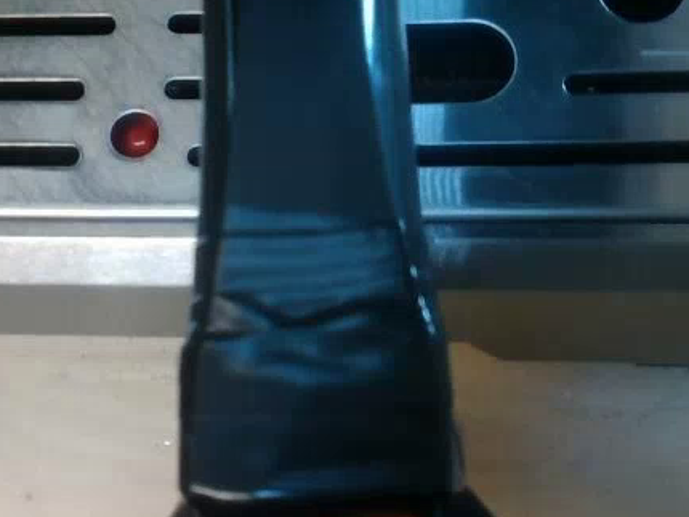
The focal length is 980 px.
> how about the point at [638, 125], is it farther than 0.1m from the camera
Yes.
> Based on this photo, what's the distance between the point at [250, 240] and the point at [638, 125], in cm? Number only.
14.1
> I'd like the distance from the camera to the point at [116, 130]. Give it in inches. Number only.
8.6
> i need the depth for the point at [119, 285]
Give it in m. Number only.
0.215
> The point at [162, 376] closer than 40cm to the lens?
Yes.
